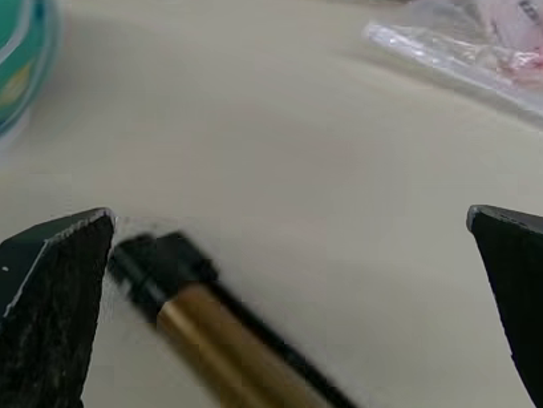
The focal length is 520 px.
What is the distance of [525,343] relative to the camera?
8.5 centimetres

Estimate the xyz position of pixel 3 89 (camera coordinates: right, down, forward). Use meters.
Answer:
(-0.144, -0.061, 0.268)

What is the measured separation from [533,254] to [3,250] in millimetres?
79

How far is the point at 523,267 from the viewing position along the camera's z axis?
0.085 metres

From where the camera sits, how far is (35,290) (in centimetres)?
6.5

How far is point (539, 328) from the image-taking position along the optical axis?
81 mm

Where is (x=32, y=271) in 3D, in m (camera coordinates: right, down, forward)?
(-0.031, 0.009, 0.066)

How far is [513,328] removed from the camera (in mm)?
89

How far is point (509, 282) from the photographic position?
90 millimetres

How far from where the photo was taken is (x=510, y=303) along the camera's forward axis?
0.090 meters

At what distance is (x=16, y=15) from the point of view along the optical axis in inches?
10.20

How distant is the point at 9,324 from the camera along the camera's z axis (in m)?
0.059

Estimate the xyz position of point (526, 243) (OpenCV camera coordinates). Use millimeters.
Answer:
(40, 6, 85)
